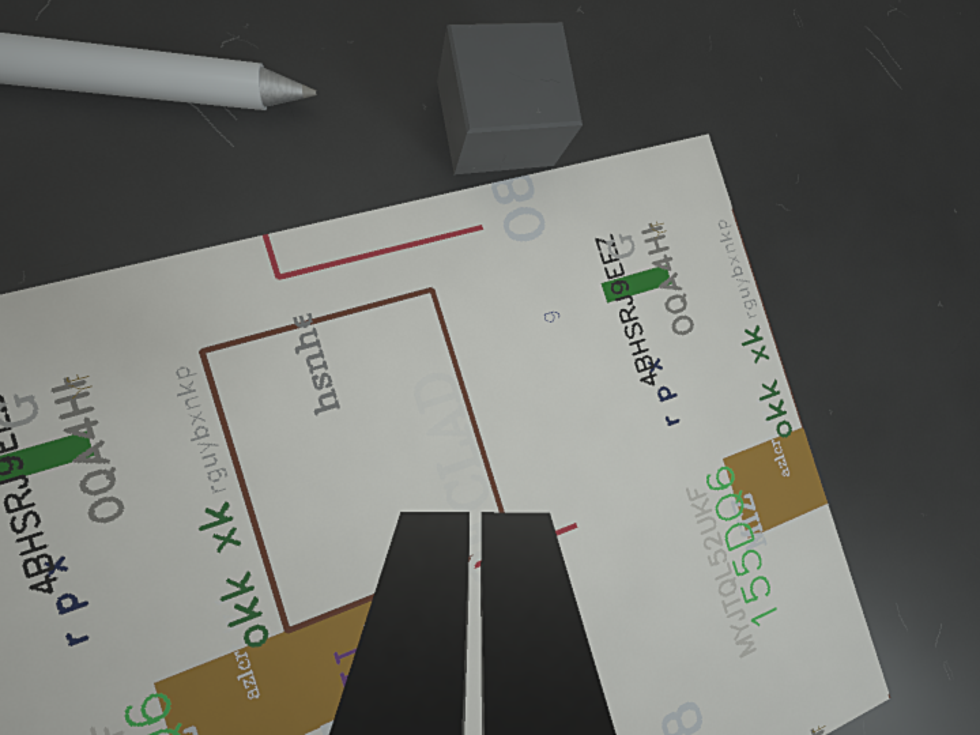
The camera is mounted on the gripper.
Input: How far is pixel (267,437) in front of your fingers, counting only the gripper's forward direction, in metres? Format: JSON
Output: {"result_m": 0.048}
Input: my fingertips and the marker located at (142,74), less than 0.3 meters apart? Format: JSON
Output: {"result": true}
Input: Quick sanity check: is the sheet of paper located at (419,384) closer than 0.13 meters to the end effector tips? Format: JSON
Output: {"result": true}
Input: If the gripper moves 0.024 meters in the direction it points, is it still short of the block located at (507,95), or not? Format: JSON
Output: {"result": true}
